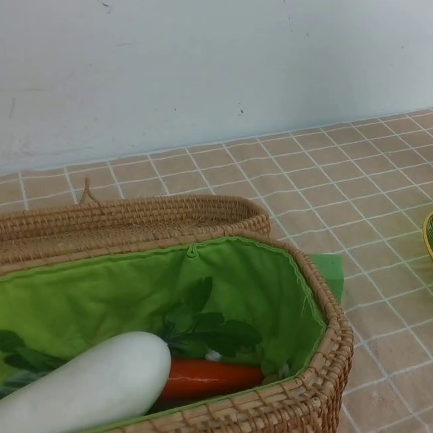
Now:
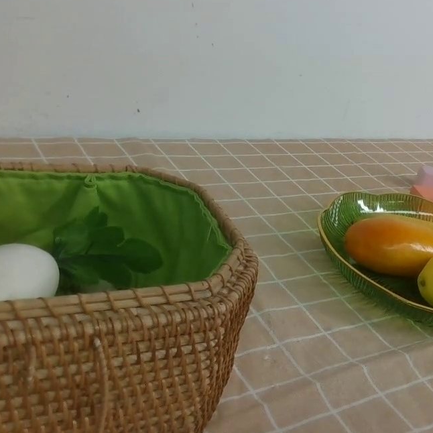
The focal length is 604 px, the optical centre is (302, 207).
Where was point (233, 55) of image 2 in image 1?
[330, 42]
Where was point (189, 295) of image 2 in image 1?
[284, 395]
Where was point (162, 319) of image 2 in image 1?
[260, 423]
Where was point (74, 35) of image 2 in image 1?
[172, 53]
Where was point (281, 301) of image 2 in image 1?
[388, 325]
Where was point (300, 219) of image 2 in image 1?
[407, 218]
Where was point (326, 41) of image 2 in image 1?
[428, 10]
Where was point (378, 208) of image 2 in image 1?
out of view
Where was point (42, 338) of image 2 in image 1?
out of view
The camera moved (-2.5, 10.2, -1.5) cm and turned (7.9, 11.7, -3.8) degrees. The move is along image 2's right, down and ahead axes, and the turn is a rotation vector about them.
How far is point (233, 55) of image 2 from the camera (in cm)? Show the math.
Same point in image 1: (330, 42)
Lens distortion: small
Corrected for the turn = (330, 42) rotated by (-7.9, -11.7, 3.8) degrees = (215, 126)
Disparity in y = 126 - 55 = 71 px
Pixels from centre = 126 - 207 = -81 px
Depth = (focal length * move down - pixels from centre * move ahead) / disparity = (604 * 10.2 - (-81) * (-1.5)) / 71 = (6160.8 - 121.5) / 71 = 6039.3 / 71 = 85.1 cm
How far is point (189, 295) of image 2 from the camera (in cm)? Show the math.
Same point in image 1: (284, 395)
Lens distortion: small
Corrected for the turn = (284, 395) rotated by (-7.9, -11.7, 3.8) degrees = (137, 493)
Disparity in y = 493 - 295 = 198 px
Pixels from centre = 493 - 207 = 286 px
Depth = (focal length * move down - pixels from centre * move ahead) / disparity = (604 * 10.2 - 286 * (-1.5)) / 198 = (6160.8 - (-429)) / 198 = 6589.8 / 198 = 33.3 cm
